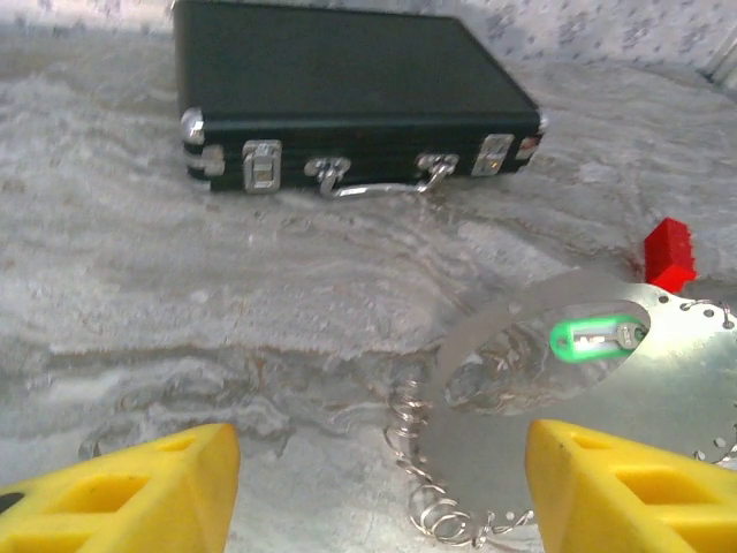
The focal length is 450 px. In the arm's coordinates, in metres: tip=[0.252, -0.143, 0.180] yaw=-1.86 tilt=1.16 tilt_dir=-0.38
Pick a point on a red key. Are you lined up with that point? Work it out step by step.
Red key: pixel (668, 252)
Where the gripper would land if it went straight down: below the image
Offset right in the image ≈ 0.265 m
Offset up in the image ≈ 0.222 m
Image right, in the arm's axes = (cos(yaw), sin(yaw)) = (cos(-1.86), sin(-1.86)) = (-0.285, -0.958)
Image up, in the arm's axes = (-sin(yaw), cos(yaw)) = (0.958, -0.285)
Move = offset right · image right + offset up · image up = 0.265 · (-0.285, -0.958) + 0.222 · (0.958, -0.285) = (0.137, -0.317) m
New position = tip + move = (0.252, -0.143) + (0.137, -0.317) = (0.389, -0.460) m
Length of the move = √(0.137² + (-0.317)²) = 0.345 m
Lined up (within 0.02 m)? 0.345 ≥ 0.02, so no
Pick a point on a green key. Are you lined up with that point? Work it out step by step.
Green key: pixel (595, 339)
Where the gripper would land if it went straight down: below the image
Offset right in the image ≈ 0.132 m
Offset up in the image ≈ 0.097 m
Image right, in the arm's axes = (cos(yaw), sin(yaw)) = (cos(-1.86), sin(-1.86)) = (-0.285, -0.958)
Image up, in the arm's axes = (-sin(yaw), cos(yaw)) = (0.958, -0.285)
Move = offset right · image right + offset up · image up = 0.132 · (-0.285, -0.958) + 0.097 · (0.958, -0.285) = (0.055, -0.154) m
New position = tip + move = (0.252, -0.143) + (0.055, -0.154) = (0.307, -0.297) m
Length of the move = √(0.055² + (-0.154)²) = 0.164 m
Lined up (within 0.02 m)? 0.164 ≥ 0.02, so no
